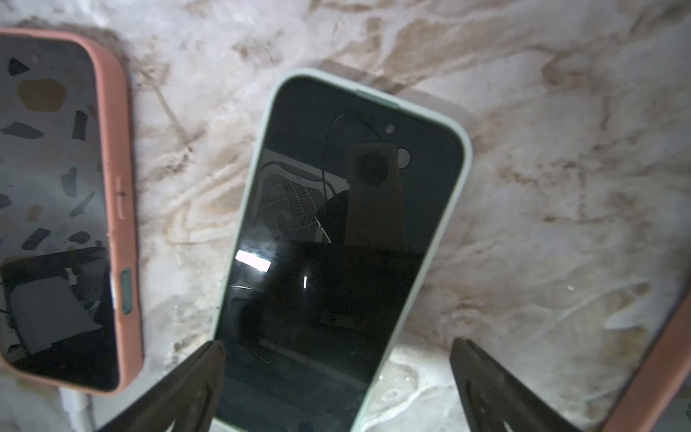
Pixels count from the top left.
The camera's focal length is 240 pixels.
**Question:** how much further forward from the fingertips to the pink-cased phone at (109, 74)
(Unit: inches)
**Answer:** 1.7 inches from the fingertips.

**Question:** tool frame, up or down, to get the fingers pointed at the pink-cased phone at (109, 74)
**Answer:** It's up.

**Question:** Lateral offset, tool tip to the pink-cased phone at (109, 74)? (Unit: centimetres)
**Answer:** My estimate is 9.0 centimetres left.

